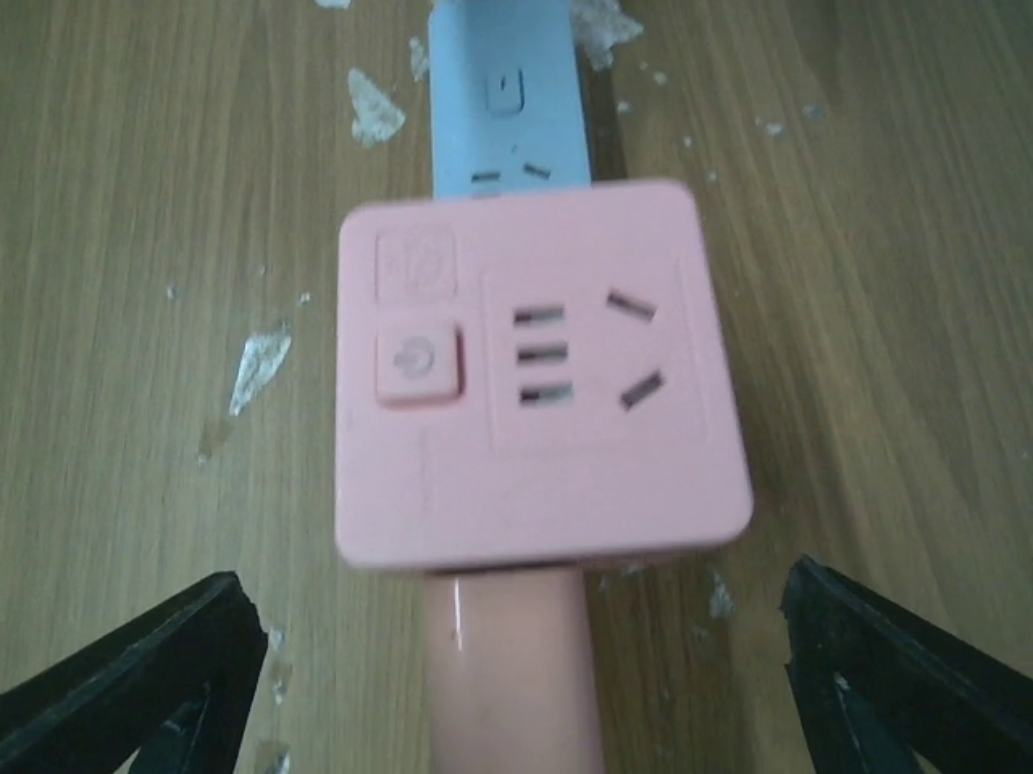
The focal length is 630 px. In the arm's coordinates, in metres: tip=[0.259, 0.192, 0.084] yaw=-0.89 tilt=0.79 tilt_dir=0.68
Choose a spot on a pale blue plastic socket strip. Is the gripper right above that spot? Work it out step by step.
Pale blue plastic socket strip: at (507, 116)
Spot straight below the gripper: (522, 606)
Error right in the image ~ -0.003 m
Error up in the image ~ 0.133 m
Image right, in the arm's axes = (cos(yaw), sin(yaw)) = (cos(-0.89), sin(-0.89)) = (0.629, -0.777)
Image up, in the arm's axes = (-sin(yaw), cos(yaw)) = (0.777, 0.629)
Move = error right * image right + error up * image up = -0.003 * (0.629, -0.777) + 0.133 * (0.777, 0.629) = (0.101, 0.086) m
Target = tip + move = (0.259, 0.192) + (0.101, 0.086) = (0.360, 0.278) m
Distance to move = sqrt(0.101**2 + 0.086**2) = 0.133 m
Lined up (within 0.02 m)? 0.133 >= 0.02, so no
